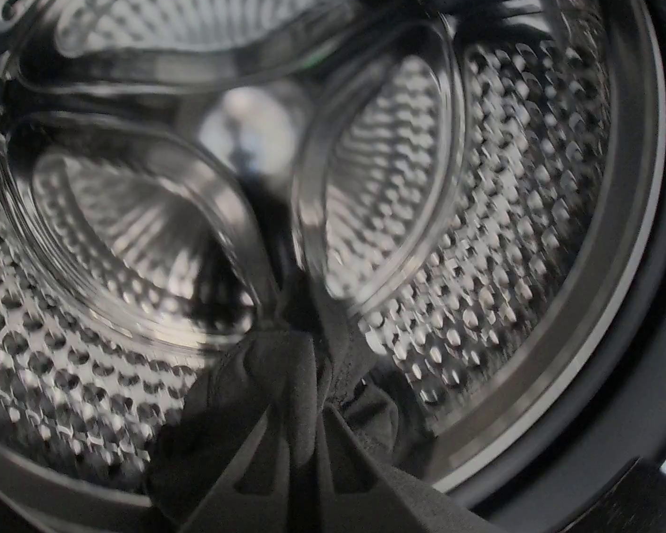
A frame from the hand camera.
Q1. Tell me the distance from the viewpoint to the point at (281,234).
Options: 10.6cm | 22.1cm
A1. 22.1cm

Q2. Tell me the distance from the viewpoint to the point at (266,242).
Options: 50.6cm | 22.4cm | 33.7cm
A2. 22.4cm

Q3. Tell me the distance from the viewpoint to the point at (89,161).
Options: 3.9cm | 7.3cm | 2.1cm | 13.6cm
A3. 13.6cm

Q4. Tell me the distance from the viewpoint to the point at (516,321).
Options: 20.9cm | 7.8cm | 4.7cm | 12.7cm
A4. 20.9cm

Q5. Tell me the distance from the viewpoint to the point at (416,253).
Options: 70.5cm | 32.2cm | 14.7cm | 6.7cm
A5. 32.2cm

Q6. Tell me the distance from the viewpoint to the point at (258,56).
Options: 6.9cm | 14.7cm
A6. 14.7cm

